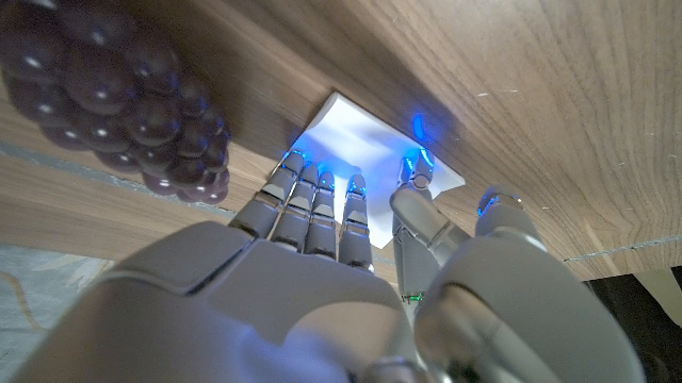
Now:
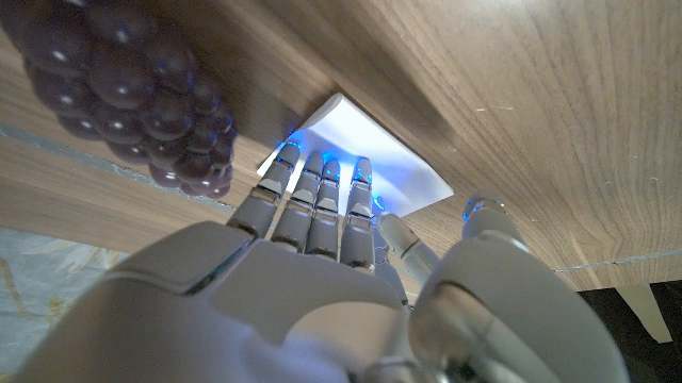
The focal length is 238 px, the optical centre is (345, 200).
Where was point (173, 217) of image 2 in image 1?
[176, 226]
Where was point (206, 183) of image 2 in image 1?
[201, 188]
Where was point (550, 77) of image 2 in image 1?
[556, 53]
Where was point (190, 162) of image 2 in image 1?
[182, 167]
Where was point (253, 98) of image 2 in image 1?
[245, 98]
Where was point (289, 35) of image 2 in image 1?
[276, 29]
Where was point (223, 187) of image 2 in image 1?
[220, 192]
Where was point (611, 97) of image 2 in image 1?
[623, 71]
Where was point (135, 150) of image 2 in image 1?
[124, 158]
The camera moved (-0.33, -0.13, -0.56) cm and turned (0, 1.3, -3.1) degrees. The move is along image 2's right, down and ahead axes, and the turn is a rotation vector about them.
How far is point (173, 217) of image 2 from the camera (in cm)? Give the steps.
Match in image 1: (176, 226)
Lens distortion: small
With the camera's turn undone = (176, 226) rotated by (0, -1.3, 3.1) degrees = (167, 217)
Disparity in x = 167 - 173 = -6 px, too small to triangulate
Estimated depth ≈ 27.7 cm
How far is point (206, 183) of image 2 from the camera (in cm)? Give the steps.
Match in image 1: (201, 188)
Lens distortion: small
With the camera's turn undone = (201, 188) rotated by (0, -1.3, 3.1) degrees = (194, 180)
Disparity in x = 194 - 206 = -12 px
Pixels from centre = 194 - 345 = -151 px
Depth = (focal length * move right - pixels from centre * move ahead) / disparity = (238 * (-0.33) - (-151) * (-0.56)) / (-12) = (-78.54 - 84.56) / (-12) = -163.1 / (-12) = 13.6 cm
